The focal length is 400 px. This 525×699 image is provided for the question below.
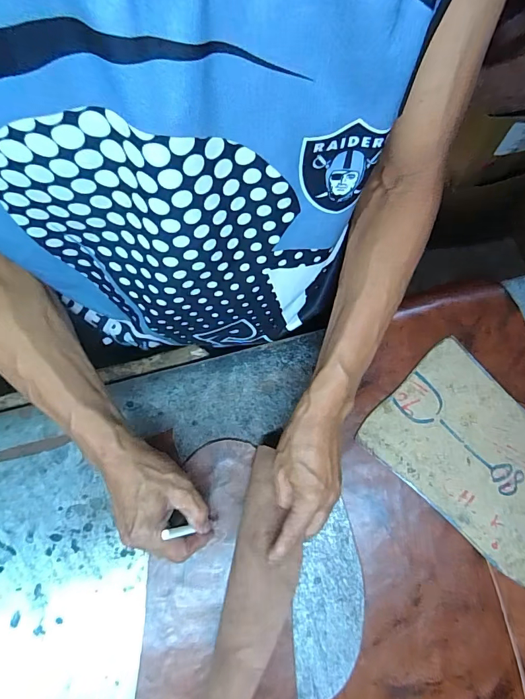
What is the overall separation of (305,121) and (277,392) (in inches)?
12.32

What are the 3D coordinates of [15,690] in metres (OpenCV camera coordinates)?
(-0.247, 0.344, 0.438)

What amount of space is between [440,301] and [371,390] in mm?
140

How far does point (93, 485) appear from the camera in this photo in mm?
466

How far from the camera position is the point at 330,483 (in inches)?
14.49

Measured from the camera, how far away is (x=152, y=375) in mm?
480

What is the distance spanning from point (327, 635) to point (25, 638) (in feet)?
1.027

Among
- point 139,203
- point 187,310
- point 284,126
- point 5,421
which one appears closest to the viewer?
point 284,126

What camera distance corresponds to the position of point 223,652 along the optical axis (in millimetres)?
379

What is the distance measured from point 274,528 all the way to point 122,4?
0.401m

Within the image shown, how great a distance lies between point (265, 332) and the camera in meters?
0.424

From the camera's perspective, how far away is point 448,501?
43.2 centimetres

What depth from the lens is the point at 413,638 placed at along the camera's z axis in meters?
0.416

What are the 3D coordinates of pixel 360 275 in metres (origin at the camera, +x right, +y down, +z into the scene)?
(0.090, -0.068, 0.350)

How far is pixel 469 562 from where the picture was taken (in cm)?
42.3

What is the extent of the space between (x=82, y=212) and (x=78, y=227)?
0.068 ft

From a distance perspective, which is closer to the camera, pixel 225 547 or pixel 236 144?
pixel 236 144

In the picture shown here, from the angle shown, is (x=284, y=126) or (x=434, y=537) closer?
(x=284, y=126)

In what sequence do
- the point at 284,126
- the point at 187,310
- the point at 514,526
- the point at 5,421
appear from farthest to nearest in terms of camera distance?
1. the point at 5,421
2. the point at 514,526
3. the point at 187,310
4. the point at 284,126

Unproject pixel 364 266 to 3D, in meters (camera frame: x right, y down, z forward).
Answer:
(0.093, -0.075, 0.347)

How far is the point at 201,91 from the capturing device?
0.591 feet

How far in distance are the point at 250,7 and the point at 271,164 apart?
0.080m
